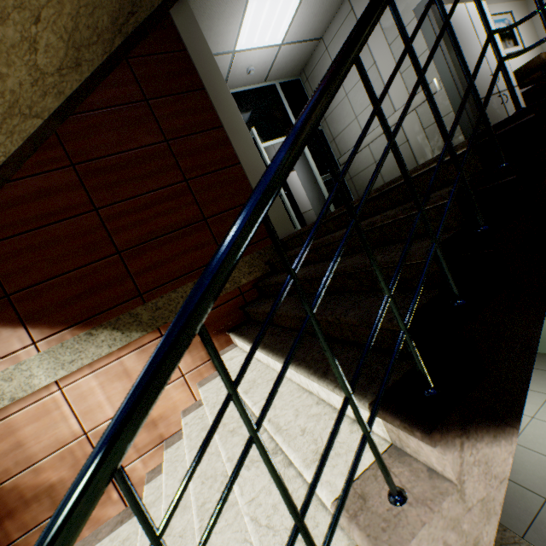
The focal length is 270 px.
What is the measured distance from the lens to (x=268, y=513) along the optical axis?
113cm

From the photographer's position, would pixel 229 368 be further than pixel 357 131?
No

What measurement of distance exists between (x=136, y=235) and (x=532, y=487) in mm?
5001

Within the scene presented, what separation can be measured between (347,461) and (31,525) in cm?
326

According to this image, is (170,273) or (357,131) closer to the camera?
(170,273)

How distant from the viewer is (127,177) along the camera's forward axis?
301cm

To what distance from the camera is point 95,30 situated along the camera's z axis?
251 cm

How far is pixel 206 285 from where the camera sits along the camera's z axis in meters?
0.63

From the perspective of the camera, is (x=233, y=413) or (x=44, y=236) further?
(x=44, y=236)

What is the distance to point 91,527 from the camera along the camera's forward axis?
260 cm

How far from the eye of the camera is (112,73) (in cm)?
305

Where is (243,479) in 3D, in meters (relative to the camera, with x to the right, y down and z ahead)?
(-0.15, 1.04, 1.37)

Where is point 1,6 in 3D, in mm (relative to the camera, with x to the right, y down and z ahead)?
(-1724, -1692, 1732)

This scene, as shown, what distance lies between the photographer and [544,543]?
2.46 metres

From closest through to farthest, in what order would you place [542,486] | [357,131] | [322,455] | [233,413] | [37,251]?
[322,455], [233,413], [37,251], [542,486], [357,131]

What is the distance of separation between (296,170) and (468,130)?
175 inches

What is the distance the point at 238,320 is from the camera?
10.8 feet

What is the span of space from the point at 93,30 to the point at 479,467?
3932mm

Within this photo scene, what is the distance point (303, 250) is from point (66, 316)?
2.91 meters

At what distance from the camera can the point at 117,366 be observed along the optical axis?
2.80 metres

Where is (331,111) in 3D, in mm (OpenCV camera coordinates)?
(1292, -3574, 6035)

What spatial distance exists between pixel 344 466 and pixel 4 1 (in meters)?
3.20

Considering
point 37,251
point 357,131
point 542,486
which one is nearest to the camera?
point 37,251
